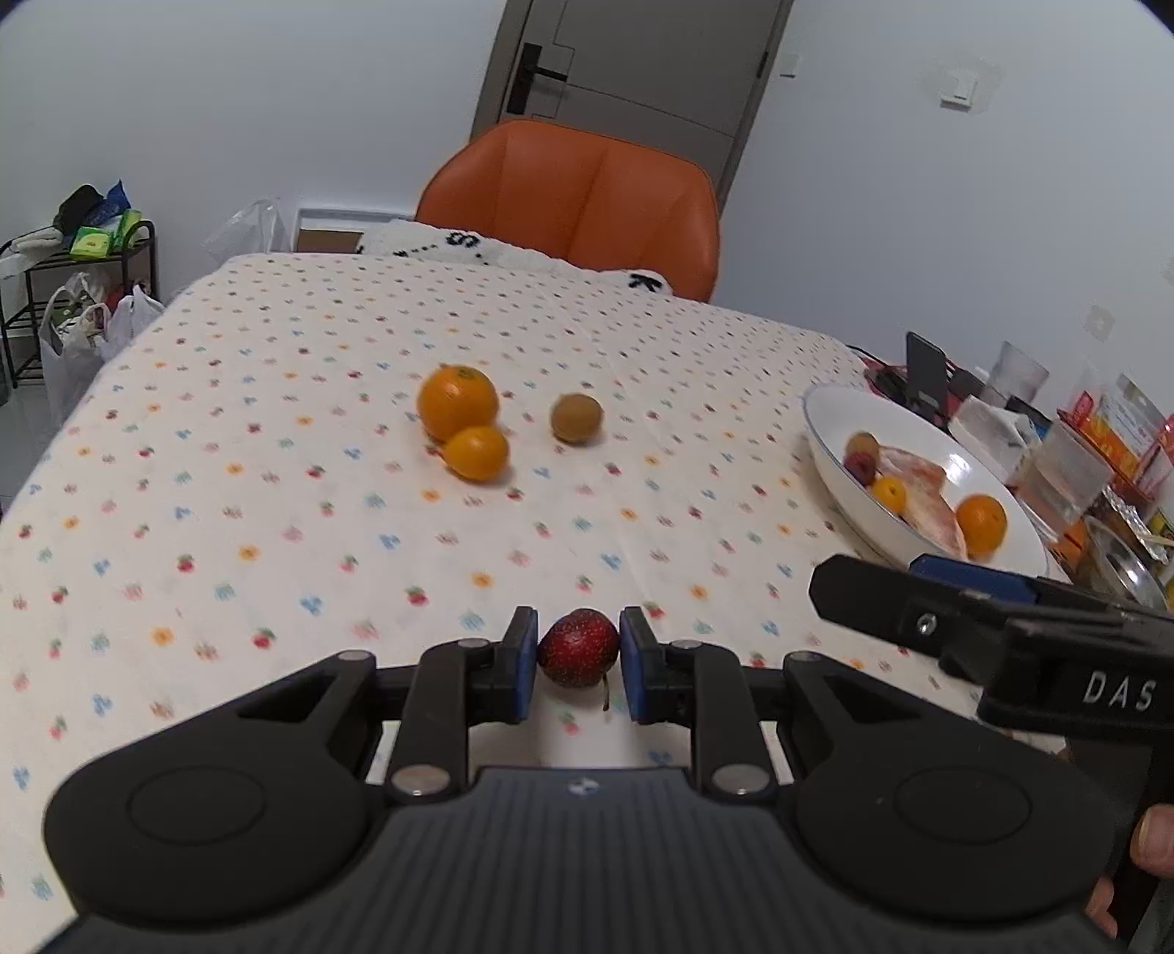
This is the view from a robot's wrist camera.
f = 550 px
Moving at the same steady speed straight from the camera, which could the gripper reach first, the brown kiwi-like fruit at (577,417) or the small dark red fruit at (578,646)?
the small dark red fruit
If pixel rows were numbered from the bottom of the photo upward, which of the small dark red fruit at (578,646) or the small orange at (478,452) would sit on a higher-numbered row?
the small orange
